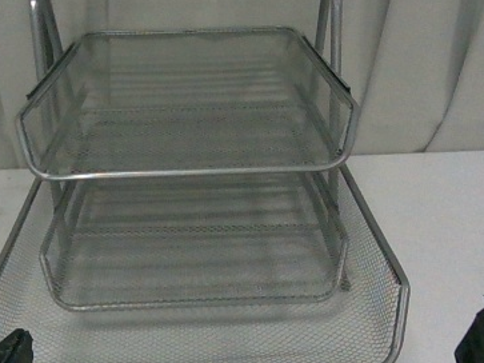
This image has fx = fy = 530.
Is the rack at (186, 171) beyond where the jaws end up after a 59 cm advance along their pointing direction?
No

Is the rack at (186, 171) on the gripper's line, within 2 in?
No

